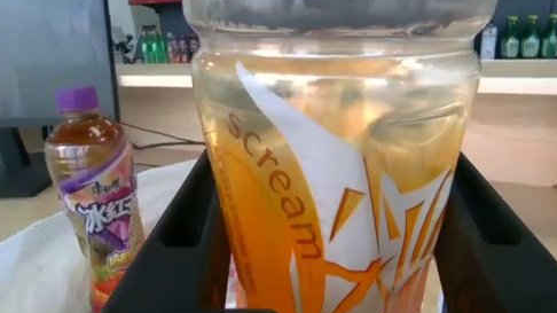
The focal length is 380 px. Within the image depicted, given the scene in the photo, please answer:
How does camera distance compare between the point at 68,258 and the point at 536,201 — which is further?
the point at 536,201

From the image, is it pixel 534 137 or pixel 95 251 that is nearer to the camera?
pixel 95 251

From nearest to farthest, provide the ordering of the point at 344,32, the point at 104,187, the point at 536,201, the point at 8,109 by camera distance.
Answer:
the point at 344,32
the point at 104,187
the point at 536,201
the point at 8,109

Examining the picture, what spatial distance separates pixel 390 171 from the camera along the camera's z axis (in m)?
0.07

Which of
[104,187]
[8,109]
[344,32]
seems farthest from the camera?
[8,109]

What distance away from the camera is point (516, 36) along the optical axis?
61.12 inches

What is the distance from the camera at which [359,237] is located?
3.15 inches

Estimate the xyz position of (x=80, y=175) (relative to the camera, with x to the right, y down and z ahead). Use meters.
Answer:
(-0.151, 0.015, 0.296)

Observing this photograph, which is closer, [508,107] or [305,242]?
[305,242]

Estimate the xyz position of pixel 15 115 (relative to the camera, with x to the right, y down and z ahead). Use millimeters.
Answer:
(-465, -74, 686)

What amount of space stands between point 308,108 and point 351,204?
22 millimetres

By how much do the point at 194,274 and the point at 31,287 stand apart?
13.80 inches

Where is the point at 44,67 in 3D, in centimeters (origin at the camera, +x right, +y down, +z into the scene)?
(-40.1, -15.4, 66.0)

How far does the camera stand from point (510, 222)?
0.268ft

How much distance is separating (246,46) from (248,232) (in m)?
0.04

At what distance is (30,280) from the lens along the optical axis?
347mm

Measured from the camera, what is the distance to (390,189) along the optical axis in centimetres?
7.6

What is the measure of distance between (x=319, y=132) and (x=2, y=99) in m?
0.79

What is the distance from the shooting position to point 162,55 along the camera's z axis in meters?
2.15

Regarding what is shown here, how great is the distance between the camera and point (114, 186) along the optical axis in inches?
12.12

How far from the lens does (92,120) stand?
0.30 metres

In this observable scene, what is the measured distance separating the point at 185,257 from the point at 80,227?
27.8 cm

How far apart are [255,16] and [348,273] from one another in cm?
5.8
